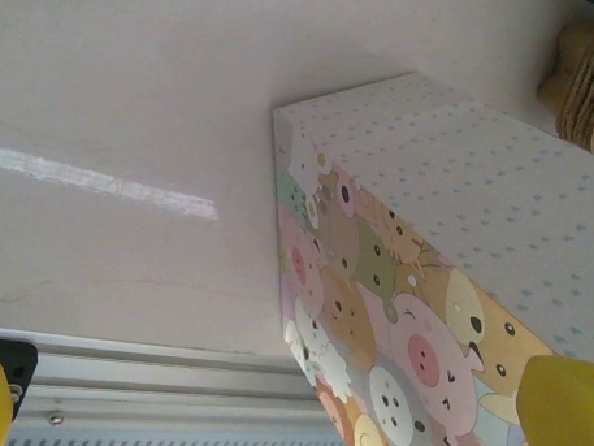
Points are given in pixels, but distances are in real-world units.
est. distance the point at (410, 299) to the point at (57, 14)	8.4 inches
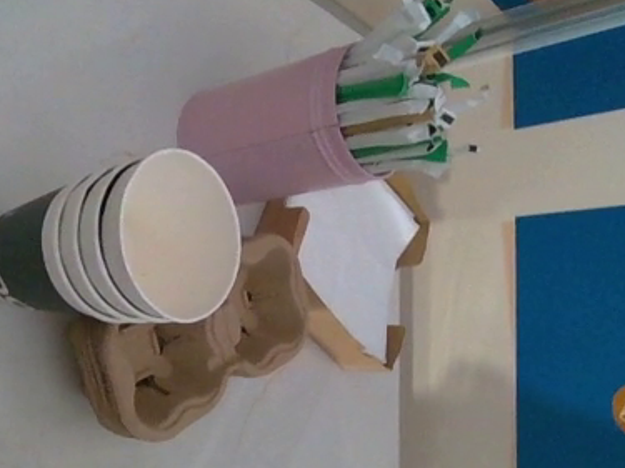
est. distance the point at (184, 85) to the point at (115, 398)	11.4 inches
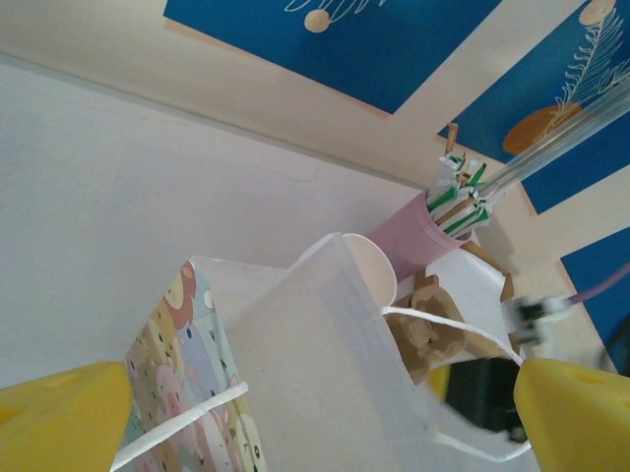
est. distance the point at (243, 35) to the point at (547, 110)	24.7 inches
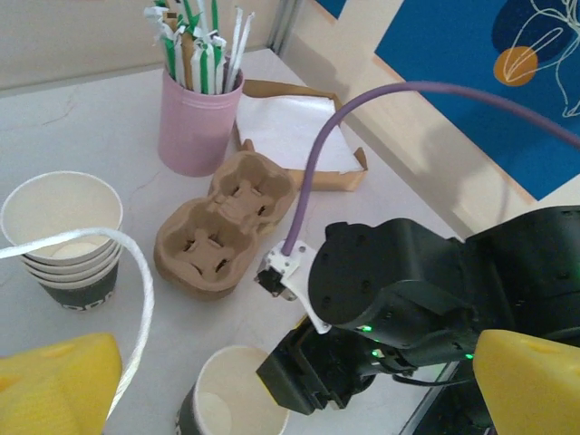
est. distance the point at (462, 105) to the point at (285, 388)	23.0 inches
